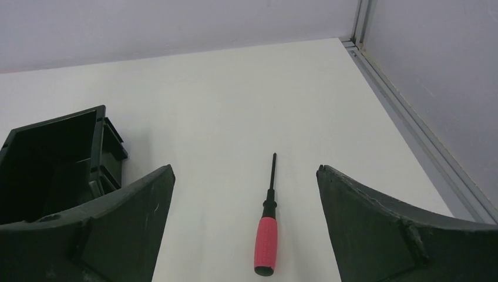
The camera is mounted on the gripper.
How far are the pincers' tips from the screwdriver (centimeters)? 12.4 cm
